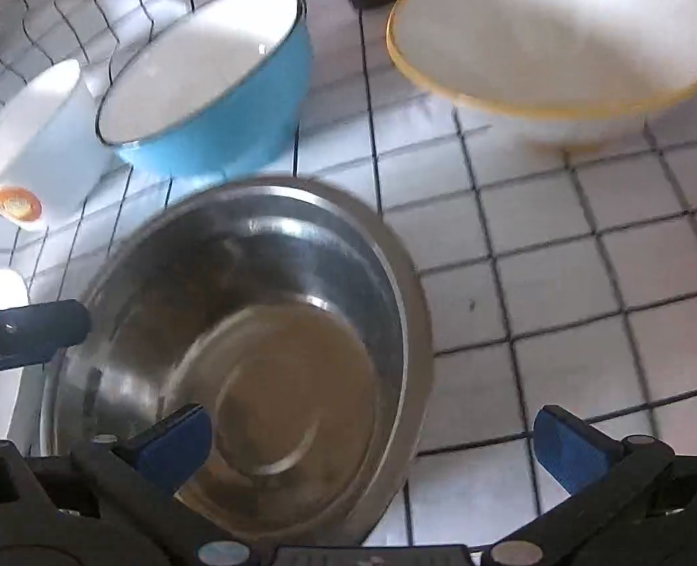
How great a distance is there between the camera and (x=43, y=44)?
16.16 inches

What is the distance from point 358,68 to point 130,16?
0.810 ft

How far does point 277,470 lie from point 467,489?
78 mm

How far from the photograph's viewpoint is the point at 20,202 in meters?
0.318

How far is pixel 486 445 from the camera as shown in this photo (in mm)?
171

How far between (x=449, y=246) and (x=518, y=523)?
121mm

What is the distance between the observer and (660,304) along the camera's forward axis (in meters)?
0.169

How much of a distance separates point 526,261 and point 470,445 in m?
0.080

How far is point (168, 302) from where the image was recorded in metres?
0.224

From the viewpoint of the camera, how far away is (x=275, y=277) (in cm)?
22.0

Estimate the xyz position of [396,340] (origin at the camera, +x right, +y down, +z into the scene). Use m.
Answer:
(0.015, 0.018, 0.151)

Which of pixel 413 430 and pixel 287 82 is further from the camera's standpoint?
pixel 287 82

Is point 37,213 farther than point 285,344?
Yes

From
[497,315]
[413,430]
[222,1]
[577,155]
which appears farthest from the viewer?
[222,1]

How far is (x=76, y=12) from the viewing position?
15.28 inches

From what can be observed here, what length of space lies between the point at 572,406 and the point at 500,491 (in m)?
0.041

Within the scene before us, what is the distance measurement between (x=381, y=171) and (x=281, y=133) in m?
0.061

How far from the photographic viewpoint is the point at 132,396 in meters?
0.218

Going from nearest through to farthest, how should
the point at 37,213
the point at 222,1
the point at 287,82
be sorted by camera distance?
1. the point at 287,82
2. the point at 222,1
3. the point at 37,213

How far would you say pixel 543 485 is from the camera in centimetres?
15.6

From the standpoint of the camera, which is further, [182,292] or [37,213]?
[37,213]

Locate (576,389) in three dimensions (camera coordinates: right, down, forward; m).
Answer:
(0.084, 0.039, 0.168)

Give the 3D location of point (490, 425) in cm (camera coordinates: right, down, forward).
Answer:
(5.2, 5.3, 17.4)
